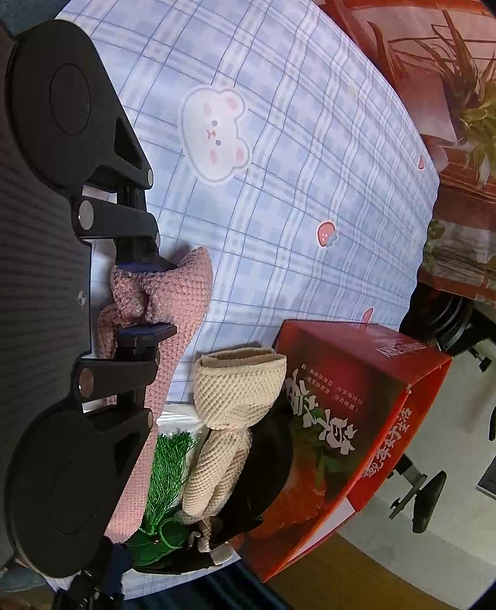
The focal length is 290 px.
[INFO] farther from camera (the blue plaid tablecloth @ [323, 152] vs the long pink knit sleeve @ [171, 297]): the blue plaid tablecloth
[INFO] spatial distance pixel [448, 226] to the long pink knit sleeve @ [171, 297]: 713mm
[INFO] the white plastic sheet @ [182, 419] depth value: 211mm
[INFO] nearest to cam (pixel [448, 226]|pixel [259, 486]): pixel [259, 486]
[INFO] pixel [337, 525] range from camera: 321mm
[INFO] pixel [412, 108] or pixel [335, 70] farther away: pixel [412, 108]
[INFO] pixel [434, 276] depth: 779mm
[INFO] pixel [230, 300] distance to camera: 212mm
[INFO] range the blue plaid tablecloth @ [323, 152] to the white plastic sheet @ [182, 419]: 256mm
